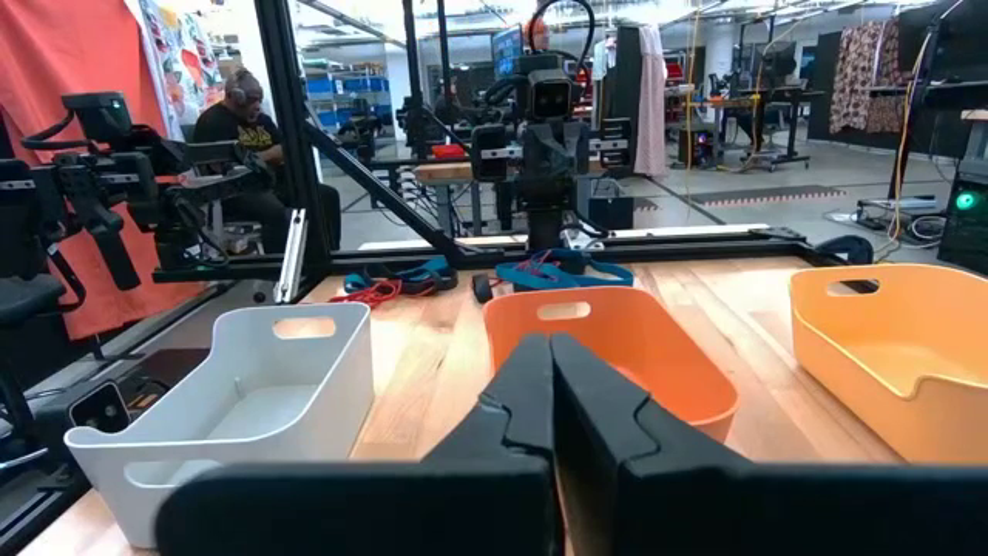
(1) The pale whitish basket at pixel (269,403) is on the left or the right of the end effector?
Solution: Measured against the claw, the pale whitish basket lies left.
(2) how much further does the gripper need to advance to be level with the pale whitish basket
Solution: Counting only the direction the gripper points, the pale whitish basket is ahead of the jaw tips by 278 mm.
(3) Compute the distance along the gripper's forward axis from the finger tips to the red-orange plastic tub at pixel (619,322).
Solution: Looking down the gripper's axis, the fingertips are behind the red-orange plastic tub at pixel (619,322) by 305 mm.
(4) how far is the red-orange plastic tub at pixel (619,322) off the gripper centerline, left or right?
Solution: To be in line with the red-orange plastic tub at pixel (619,322), the fingertips should slide 101 mm to the right.
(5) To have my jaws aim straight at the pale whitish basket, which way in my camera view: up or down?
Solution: Pointing the TCP at the pale whitish basket means moving it in the image down.
